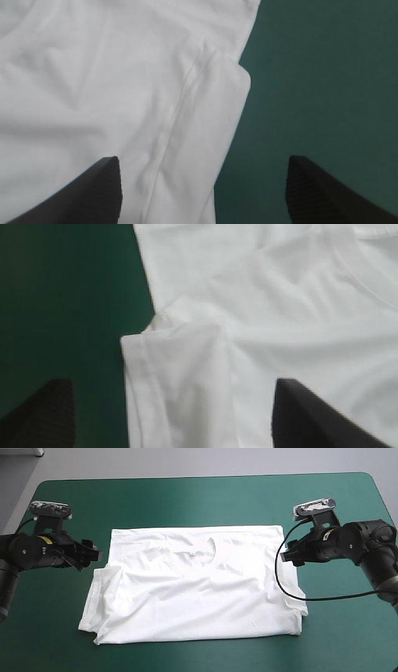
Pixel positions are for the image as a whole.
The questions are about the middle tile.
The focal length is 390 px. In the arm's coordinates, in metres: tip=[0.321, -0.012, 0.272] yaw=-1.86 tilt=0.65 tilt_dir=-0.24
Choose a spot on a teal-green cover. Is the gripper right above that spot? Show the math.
Teal-green cover: at (19, 252)
Where the gripper would land: (184, 413)
Offset right in the picture ~ -0.146 m
Offset up in the picture ~ 0.146 m
Picture right, in the arm's axes = (cos(yaw), sin(yaw)) = (cos(-1.86), sin(-1.86)) = (-0.285, -0.958)
Picture up, in the arm's axes = (-sin(yaw), cos(yaw)) = (0.958, -0.285)
Move = offset right * picture right + offset up * picture up = -0.146 * (-0.285, -0.958) + 0.146 * (0.958, -0.285) = (0.181, 0.098) m
New position = tip + move = (0.321, -0.012) + (0.181, 0.098) = (0.502, 0.086) m
Length of the move = sqrt(0.181**2 + 0.098**2) = 0.206 m
Lined up (within 0.02 m)? 0.206 >= 0.02, so no
